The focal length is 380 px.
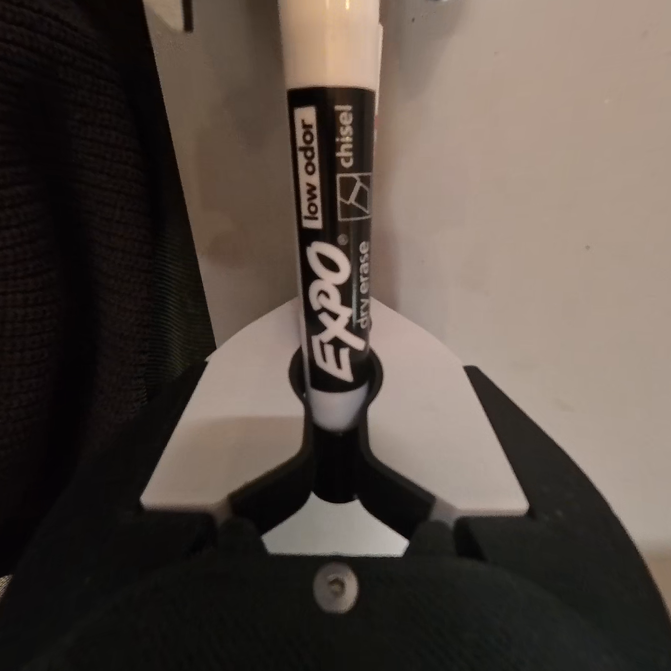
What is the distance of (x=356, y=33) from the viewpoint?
0.213ft

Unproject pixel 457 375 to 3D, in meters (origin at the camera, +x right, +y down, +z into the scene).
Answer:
(0.030, 0.010, 0.094)

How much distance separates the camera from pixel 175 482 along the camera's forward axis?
6.8cm

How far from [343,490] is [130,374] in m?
0.13

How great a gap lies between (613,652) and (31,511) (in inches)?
9.83

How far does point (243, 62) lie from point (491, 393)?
5.18 inches

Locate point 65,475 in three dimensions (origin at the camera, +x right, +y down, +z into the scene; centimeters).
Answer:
(-14.1, 7.2, 20.3)

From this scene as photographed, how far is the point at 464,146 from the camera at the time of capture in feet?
0.43

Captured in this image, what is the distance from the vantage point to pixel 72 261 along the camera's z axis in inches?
6.04

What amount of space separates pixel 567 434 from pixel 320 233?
148 mm

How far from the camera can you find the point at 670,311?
0.471 ft

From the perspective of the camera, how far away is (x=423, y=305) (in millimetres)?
151

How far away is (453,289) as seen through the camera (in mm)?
148

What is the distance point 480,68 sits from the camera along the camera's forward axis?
122 mm

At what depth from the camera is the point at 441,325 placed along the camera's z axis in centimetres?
15.3

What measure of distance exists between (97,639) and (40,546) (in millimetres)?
21

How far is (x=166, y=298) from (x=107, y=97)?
8.3 centimetres

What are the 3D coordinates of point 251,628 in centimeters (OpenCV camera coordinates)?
(-1.0, 3.5, 4.8)
